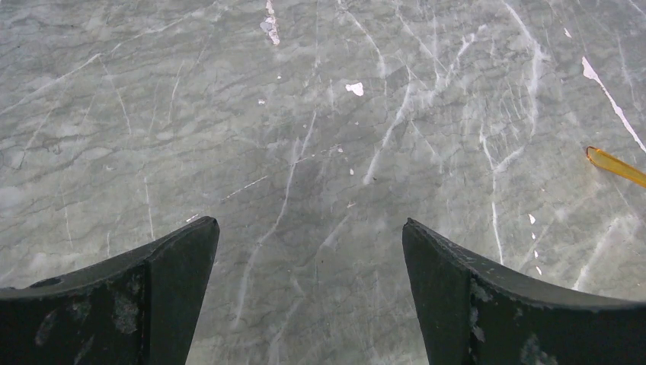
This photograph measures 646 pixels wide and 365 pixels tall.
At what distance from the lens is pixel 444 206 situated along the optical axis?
0.636ft

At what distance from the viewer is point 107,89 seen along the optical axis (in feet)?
0.687

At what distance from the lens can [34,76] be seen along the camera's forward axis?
0.209 m

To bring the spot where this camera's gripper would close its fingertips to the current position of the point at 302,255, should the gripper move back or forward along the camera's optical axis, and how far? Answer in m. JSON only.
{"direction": "forward", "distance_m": 0.029}

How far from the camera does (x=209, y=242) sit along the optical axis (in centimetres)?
13.8

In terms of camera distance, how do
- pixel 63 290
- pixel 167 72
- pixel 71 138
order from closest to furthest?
pixel 63 290, pixel 71 138, pixel 167 72

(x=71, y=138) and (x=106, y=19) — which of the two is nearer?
(x=71, y=138)

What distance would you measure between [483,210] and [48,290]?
198 millimetres

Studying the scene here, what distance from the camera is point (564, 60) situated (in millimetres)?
244

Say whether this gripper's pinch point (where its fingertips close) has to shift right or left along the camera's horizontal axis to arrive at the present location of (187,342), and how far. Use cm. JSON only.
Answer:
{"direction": "left", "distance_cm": 4.2}

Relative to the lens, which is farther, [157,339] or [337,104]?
[337,104]

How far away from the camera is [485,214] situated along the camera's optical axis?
193 mm

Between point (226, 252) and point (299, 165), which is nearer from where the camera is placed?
point (226, 252)

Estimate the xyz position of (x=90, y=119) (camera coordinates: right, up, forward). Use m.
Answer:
(-0.143, 0.040, 0.200)

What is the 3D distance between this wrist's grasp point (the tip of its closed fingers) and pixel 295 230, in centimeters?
3.5

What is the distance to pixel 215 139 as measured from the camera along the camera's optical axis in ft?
0.658

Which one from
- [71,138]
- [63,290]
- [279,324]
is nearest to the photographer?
[63,290]

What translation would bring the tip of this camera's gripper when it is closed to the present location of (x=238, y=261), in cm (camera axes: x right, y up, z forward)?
(-3.9, -2.4, 2.5)

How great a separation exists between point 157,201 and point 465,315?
165mm

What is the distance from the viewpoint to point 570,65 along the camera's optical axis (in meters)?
0.243

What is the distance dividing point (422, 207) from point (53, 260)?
0.201 metres

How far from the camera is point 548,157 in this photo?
0.211m

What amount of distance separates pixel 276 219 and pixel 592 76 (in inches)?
9.93

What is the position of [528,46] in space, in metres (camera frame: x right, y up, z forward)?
(0.157, 0.106, 0.248)

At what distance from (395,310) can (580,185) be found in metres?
0.144

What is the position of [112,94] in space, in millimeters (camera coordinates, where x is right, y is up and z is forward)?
(-134, 57, 208)

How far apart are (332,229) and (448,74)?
14.1 centimetres
